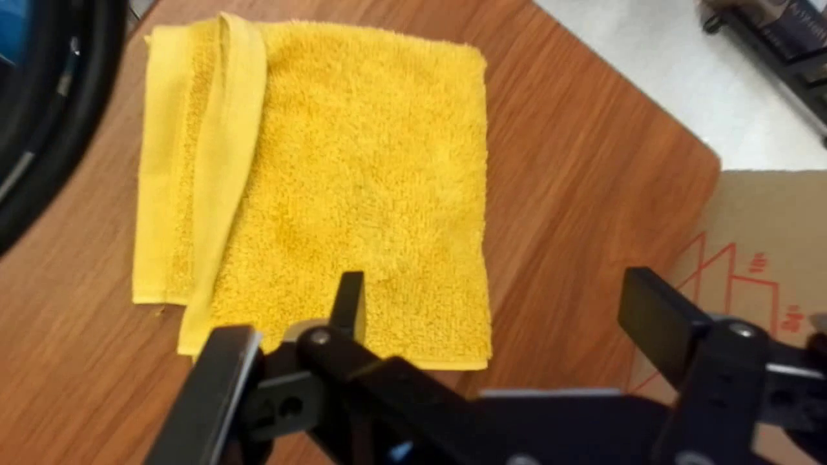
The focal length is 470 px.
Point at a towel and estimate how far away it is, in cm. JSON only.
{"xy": [367, 174], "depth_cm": 25.1}
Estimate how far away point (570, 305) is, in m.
0.284
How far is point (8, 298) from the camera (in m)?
0.214
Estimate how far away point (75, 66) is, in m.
0.219
